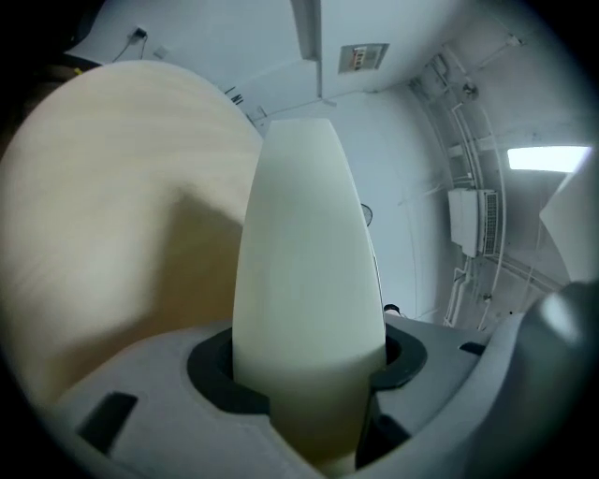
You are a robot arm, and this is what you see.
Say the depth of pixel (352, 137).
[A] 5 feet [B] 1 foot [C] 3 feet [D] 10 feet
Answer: [A]
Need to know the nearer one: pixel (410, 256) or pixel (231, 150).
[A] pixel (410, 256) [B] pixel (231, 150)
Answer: [B]
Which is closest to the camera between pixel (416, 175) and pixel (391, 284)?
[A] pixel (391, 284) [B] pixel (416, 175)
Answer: [B]
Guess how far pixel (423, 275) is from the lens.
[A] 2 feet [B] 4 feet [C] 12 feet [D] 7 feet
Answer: [D]
